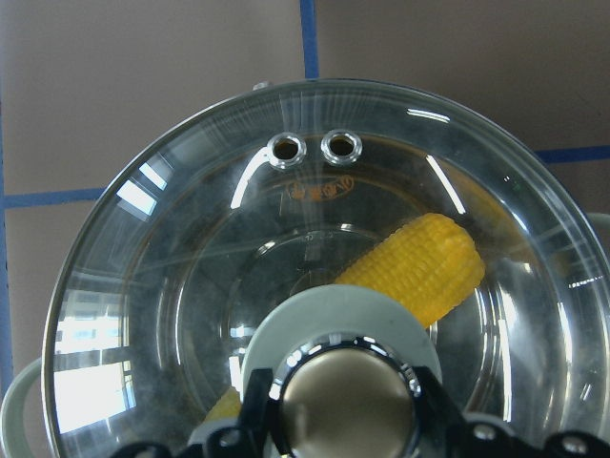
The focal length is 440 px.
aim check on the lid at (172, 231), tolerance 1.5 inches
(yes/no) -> no
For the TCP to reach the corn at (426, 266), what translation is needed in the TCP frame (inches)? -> 2 inches to the right, 1 inch up and 3 inches forward, relative to the hand.
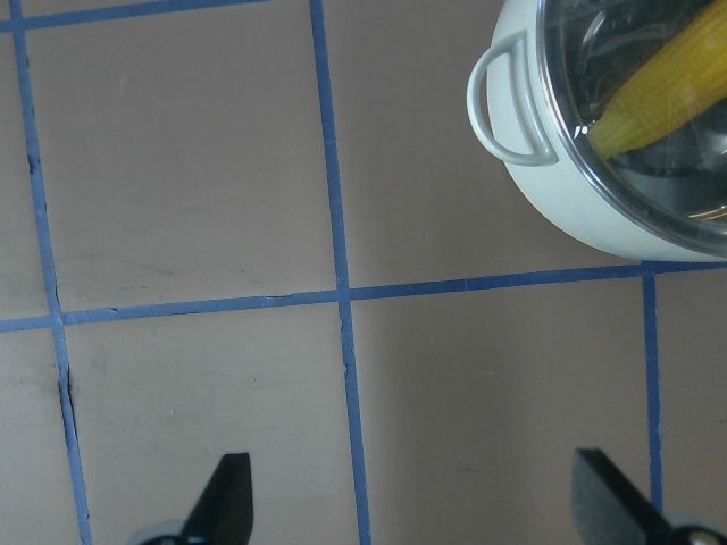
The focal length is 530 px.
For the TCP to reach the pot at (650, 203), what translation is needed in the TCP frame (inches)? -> 5 inches to the right, 3 inches up and 5 inches forward, relative to the hand.
